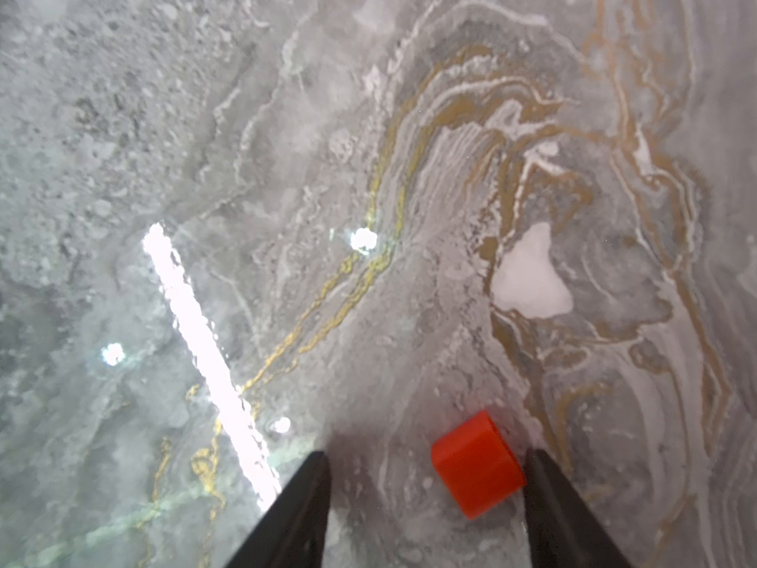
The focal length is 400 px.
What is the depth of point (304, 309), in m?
0.095
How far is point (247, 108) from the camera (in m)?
0.092
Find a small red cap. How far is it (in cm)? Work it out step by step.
Position in the image: (471, 455)
Edge pixels: (446, 485), (507, 445)
Span in the image = sqrt((507 - 446)^2 + (485 - 445)^2) = 73 px
True span: about 1.7 cm
Distance = focal length * true span / span in the image = 400 * 1.7 / 73 = 9.3 cm
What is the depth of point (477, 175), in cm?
9.2
